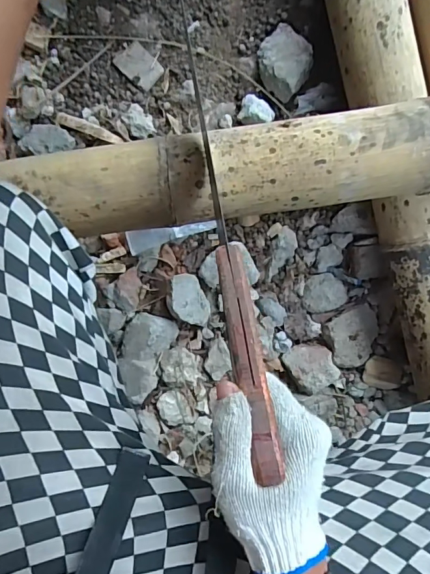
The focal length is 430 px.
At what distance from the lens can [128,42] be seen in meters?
0.631

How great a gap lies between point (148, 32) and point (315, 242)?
0.391m

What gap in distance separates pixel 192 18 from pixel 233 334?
52.9 cm

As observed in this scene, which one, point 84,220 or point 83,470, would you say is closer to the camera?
point 83,470

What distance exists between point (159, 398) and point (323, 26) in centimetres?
58.5

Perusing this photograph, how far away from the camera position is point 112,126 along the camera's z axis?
629mm

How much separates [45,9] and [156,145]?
0.348m

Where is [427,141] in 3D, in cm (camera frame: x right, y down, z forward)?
(20.9, -14.3, 42.5)

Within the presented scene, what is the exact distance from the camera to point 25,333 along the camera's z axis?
13.53 inches

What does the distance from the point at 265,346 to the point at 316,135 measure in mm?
336

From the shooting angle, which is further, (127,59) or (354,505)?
(127,59)

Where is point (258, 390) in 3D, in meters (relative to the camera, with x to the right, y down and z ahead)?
(0.030, 0.071, 0.298)

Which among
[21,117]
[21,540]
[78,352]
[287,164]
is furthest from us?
[21,117]

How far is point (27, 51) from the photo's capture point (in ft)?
2.037

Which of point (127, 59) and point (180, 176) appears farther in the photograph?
point (127, 59)

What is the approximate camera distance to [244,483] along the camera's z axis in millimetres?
283

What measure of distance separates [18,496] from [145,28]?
615mm

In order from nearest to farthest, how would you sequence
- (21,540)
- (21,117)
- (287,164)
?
(21,540) → (287,164) → (21,117)

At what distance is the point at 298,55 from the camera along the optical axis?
1.942 ft

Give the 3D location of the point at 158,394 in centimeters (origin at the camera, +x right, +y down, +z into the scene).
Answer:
(-8.7, 16.6, 66.5)

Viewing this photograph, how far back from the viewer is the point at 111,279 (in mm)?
652

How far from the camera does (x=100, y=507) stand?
0.337 meters

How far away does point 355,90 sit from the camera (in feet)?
1.776
